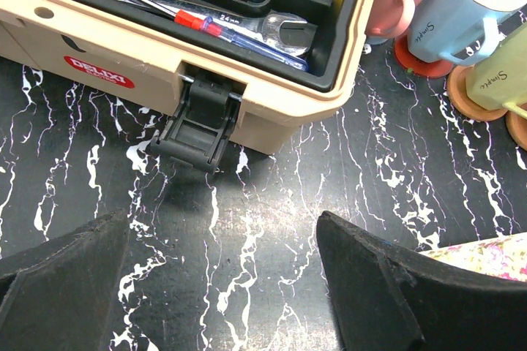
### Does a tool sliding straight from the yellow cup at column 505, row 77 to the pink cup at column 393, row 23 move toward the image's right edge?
no

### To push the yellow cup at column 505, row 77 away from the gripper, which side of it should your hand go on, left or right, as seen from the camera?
left

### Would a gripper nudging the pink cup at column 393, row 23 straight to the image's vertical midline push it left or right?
left

